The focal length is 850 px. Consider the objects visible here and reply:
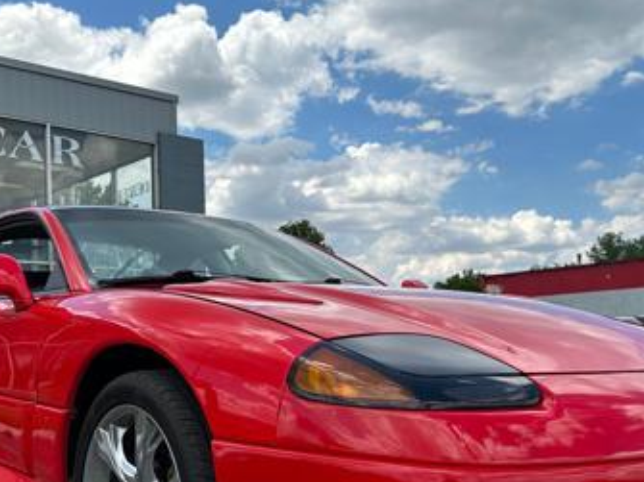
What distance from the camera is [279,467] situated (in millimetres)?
1850

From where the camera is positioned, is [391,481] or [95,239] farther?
[95,239]

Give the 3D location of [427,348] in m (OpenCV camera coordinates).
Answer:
(0.25, 0.25, 1.99)

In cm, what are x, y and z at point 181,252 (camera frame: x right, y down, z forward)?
(-51, 4, 307)

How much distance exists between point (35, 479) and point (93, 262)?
74 cm

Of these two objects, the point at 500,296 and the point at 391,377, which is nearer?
the point at 391,377

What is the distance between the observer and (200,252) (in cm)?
311

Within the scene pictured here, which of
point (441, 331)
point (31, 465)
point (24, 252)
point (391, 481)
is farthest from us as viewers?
point (24, 252)

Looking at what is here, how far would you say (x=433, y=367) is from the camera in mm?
1887

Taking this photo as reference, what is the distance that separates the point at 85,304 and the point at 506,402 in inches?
52.8

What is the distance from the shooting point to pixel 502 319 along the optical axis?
7.85ft

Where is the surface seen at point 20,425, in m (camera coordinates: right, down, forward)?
(-0.98, 0.60, 2.69)

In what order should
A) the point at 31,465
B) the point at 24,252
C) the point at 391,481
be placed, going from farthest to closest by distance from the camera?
the point at 24,252
the point at 31,465
the point at 391,481

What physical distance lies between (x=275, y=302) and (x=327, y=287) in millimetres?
454

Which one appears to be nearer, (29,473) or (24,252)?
(29,473)

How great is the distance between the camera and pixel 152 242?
3099 mm

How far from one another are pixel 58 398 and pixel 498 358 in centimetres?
133

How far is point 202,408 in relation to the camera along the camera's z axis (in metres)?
2.02

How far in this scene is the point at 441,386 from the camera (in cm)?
184

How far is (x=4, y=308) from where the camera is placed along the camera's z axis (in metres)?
2.95

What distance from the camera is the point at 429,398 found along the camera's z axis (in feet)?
5.93

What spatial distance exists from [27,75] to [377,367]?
44.8 feet

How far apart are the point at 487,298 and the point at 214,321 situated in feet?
3.32
